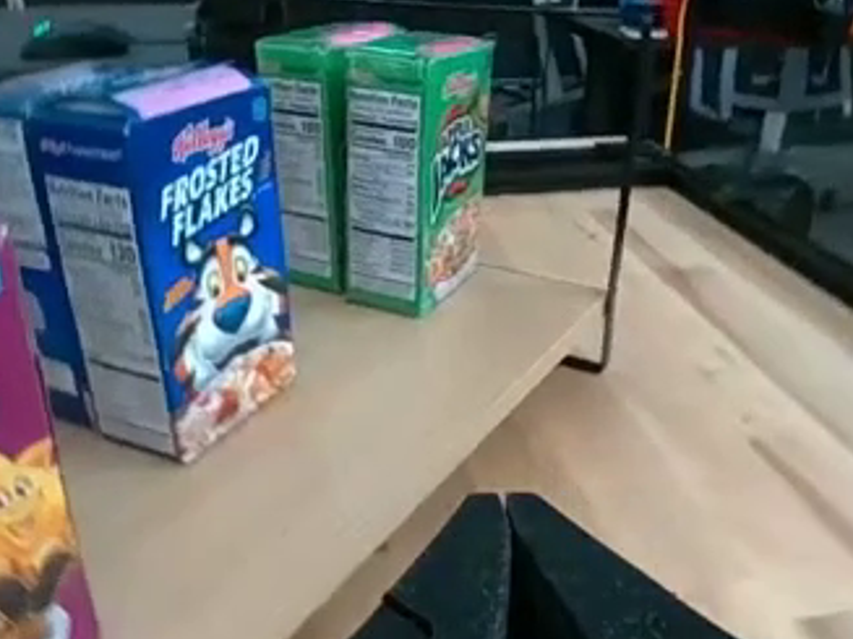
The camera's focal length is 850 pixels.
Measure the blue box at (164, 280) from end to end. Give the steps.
Actual span ≈ 13.1 cm
Endpoints: (142, 76), (185, 460)
Apparent span = sqrt((185 - 142)^2 + (460 - 76)^2) = 386 px
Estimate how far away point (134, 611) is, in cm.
24.4
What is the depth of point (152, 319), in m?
0.278
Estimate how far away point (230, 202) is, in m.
0.297
